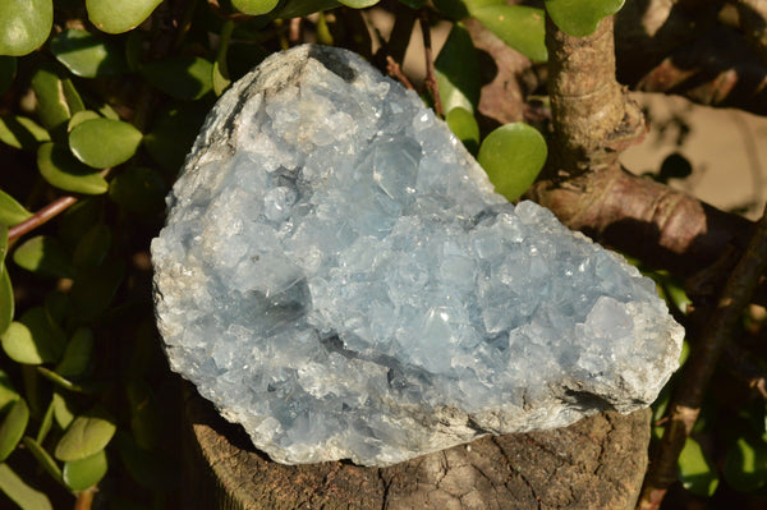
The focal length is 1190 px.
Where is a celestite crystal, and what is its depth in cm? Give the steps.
Pixel: (382, 280)
Endpoints: (175, 192), (655, 395)
Size in the image = √((655 − 175)² + (395 − 192)²) = 521 px
Real size ≈ 13.1 cm
Distance from the camera = focal length × real size ÷ size in the image = 1190 × 13.1 ÷ 521 = 29.9 cm
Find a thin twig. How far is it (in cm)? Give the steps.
Pixel: (430, 64)
Endpoints: (421, 9), (441, 116)
Size in the image = √((441 − 421)² + (116 − 9)²) = 109 px
Real size ≈ 3.3 cm
Distance from the camera = focal length × real size ÷ size in the image = 1190 × 3.3 ÷ 109 = 36.0 cm
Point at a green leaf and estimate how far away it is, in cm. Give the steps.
Pixel: (458, 72)
Endpoints: (457, 23), (459, 106)
Size in the image = √((459 − 457)² + (106 − 23)²) = 83 px
Real size ≈ 2.5 cm
Distance from the camera = focal length × real size ÷ size in the image = 1190 × 2.5 ÷ 83 = 35.8 cm
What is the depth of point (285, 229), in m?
0.296
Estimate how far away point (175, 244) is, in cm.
29.0
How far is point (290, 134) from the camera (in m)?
0.299
